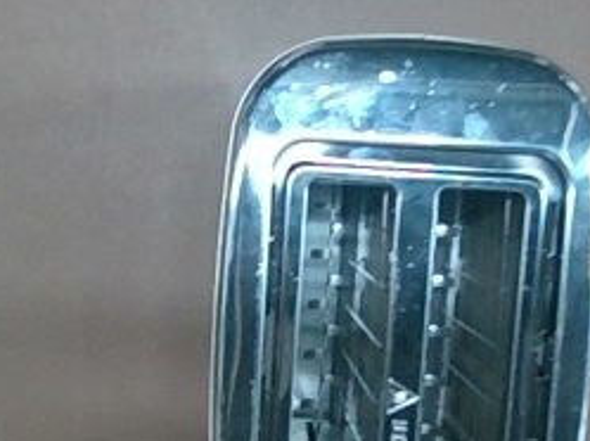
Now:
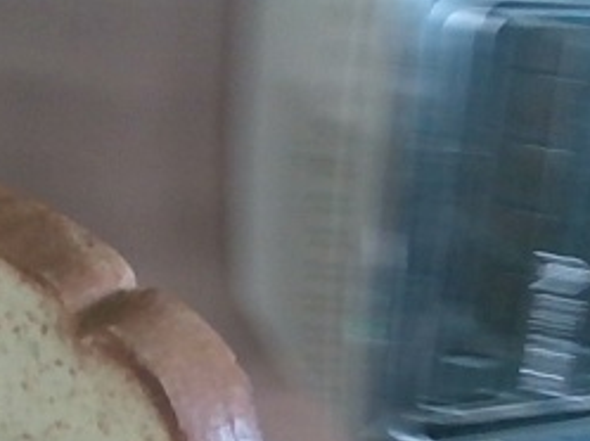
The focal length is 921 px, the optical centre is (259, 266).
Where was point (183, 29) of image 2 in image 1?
[182, 215]
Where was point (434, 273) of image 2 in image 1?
[268, 377]
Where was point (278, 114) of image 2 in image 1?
hidden
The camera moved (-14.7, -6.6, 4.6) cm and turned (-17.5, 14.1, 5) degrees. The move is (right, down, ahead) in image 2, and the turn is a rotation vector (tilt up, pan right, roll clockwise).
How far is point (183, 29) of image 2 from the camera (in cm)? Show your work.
Same point in image 1: (182, 215)
Lens distortion: small
Without the rotation = (182, 215) rotated by (17.5, -14.1, -5) degrees = (-90, -75)
Parallax in x = -90 - 183 = -273 px
Pixels from centre = -90 - 259 = -349 px
Depth = (focal length × move right - pixels from centre × move ahead) / parallax = (921 × (-14.7) - (-349) × 4.6) / (-273) = (-13538.7 - (-1605.4)) / (-273) = -11933.3 / (-273) = 43.7 cm
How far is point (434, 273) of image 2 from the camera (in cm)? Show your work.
Same point in image 1: (268, 377)
Lens distortion: small
Without the rotation = (268, 377) rotated by (17.5, -14.1, -5) degrees = (32, 100)
Parallax in x = 32 - 434 = -402 px
Pixels from centre = 32 - 259 = -227 px
Depth = (focal length × move right - pixels from centre × move ahead) / parallax = (921 × (-14.7) - (-227) × 4.6) / (-402) = (-13538.7 - (-1044.2)) / (-402) = -12494.5 / (-402) = 31.1 cm
